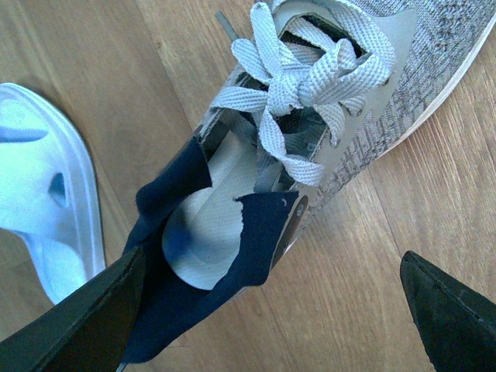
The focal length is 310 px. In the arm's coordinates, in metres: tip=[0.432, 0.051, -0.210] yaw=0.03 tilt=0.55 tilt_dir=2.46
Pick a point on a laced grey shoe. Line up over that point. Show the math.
Laced grey shoe: at (336, 79)
Spot straight below the gripper: (274, 256)
Error right in the image ≈ 0.016 m
Error up in the image ≈ 0.056 m
Image right, in the arm's axes = (cos(yaw), sin(yaw)) = (cos(0.03), sin(0.03)) = (1.000, 0.030)
Image up, in the arm's axes = (-sin(yaw), cos(yaw)) = (-0.030, 1.000)
Move = error right × image right + error up × image up = 0.016 × (1.000, 0.030) + 0.056 × (-0.030, 1.000) = (0.014, 0.056) m
New position = tip + move = (0.432, 0.051) + (0.014, 0.056) = (0.446, 0.107) m
Length of the move = √(0.014² + 0.056²) = 0.058 m
Lined up already (within 0.02 m)? 0.058 ≥ 0.02, so no
